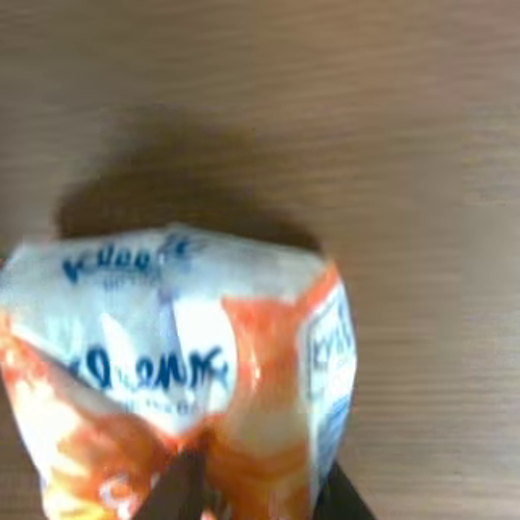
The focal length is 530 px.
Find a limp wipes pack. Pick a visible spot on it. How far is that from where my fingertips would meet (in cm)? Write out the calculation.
Where the fingertips would meet: pixel (249, 481), depth ≈ 9.5 cm
Limp wipes pack: pixel (167, 331), depth ≈ 7.7 cm
Ahead = object depth - fingertip depth = 7.7 - 9.5 = -1.8 cm
Right of the fingertips ≈ -1.2 cm
Down from the fingertips ≈ -2.9 cm
Distance = √(ahead² + right² + down²) = √((-1.8)² + (-1.2)² + (-2.9)²) = 3.6 cm
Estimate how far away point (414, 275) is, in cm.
8.3
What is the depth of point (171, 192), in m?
0.084
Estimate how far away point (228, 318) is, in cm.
7.5
